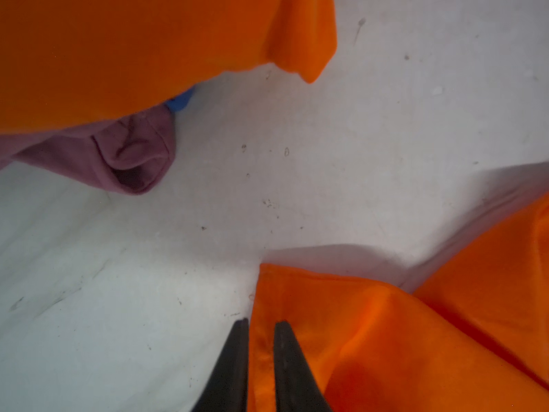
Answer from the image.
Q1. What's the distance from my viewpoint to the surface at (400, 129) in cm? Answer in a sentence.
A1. The camera is 10.3 centimeters from the surface at (400, 129).

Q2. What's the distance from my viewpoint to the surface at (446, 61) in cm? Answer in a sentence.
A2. The camera is 9.7 centimeters from the surface at (446, 61).

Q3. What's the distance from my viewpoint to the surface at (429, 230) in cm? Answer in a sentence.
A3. The camera is 11.0 centimeters from the surface at (429, 230).

